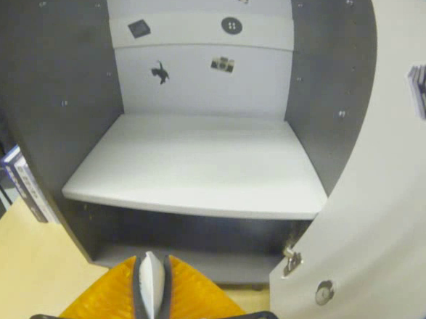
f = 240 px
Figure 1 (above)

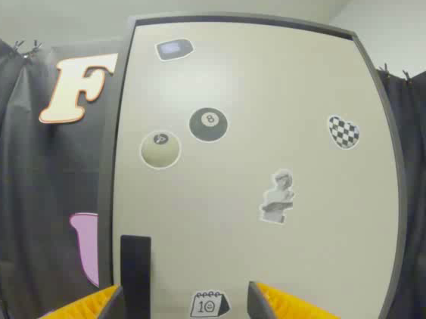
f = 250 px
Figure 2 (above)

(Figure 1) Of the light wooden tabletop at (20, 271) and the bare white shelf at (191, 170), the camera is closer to the bare white shelf.
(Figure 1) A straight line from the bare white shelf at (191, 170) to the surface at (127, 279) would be 22.7 centimetres long.
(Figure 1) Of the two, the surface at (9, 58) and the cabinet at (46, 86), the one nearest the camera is the surface at (9, 58).
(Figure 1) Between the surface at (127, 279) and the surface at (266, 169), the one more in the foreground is the surface at (127, 279).
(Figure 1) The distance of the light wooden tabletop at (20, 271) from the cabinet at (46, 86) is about 52.8 centimetres.
